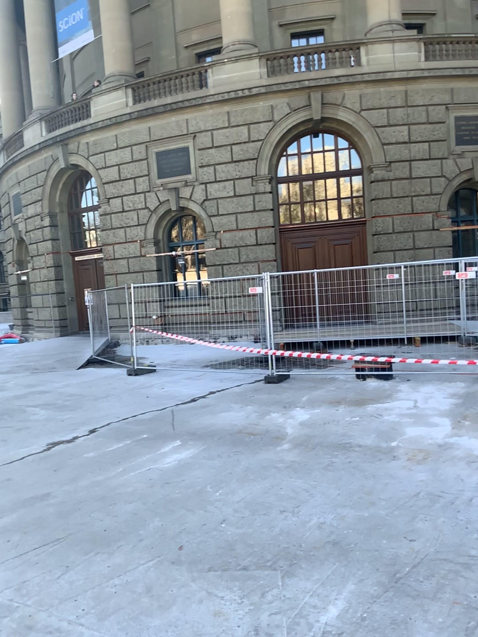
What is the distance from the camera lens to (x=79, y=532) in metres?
3.58

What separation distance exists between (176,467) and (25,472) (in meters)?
1.43

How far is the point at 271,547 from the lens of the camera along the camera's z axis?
3.25 m

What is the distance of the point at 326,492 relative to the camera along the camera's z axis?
4090mm

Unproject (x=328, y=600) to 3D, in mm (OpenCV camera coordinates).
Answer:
(462, 1467, 2684)

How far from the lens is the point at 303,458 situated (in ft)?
16.3

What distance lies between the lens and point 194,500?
407 centimetres

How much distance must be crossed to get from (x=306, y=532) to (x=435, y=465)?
1.70 m

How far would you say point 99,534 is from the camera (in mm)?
3529

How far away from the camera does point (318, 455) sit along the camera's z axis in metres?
5.00

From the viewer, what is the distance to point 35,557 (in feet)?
10.7

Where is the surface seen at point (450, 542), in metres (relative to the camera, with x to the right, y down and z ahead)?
(1.29, 1.41, 3.21)

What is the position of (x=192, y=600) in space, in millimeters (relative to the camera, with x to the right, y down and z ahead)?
(-239, 1494, 2732)

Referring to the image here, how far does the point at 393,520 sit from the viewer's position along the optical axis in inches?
140
